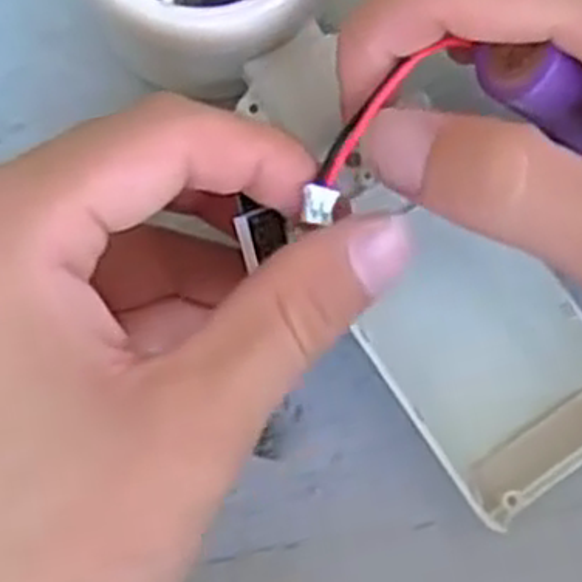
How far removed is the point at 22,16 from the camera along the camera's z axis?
268 millimetres

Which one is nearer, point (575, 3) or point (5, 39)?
point (575, 3)

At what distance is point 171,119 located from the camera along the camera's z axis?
0.613 feet

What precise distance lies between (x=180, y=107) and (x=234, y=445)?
0.190ft

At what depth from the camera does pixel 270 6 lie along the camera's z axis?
8.46 inches

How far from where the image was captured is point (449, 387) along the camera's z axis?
23.8cm

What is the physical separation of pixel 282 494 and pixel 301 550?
0.51 inches

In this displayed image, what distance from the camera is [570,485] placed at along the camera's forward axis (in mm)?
243

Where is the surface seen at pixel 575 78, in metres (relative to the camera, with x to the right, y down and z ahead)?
(0.051, -0.038, 0.193)

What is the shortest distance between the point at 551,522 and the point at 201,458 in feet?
0.319

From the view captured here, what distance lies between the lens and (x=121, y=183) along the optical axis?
18.1 cm

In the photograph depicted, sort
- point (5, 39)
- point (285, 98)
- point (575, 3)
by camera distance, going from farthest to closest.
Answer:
1. point (5, 39)
2. point (285, 98)
3. point (575, 3)

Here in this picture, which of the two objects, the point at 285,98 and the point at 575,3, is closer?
the point at 575,3

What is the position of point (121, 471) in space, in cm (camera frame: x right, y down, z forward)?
(-2.6, 2.8, 17.3)

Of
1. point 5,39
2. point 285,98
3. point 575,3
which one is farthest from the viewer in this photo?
point 5,39

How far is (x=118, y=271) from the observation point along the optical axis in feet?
0.729

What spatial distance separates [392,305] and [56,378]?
0.291 feet

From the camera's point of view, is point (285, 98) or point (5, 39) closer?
point (285, 98)

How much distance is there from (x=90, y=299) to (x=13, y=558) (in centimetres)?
4.2

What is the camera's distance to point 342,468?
0.249 m

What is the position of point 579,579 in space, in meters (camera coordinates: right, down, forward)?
(0.063, 0.063, 0.239)

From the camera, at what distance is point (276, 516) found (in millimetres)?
248
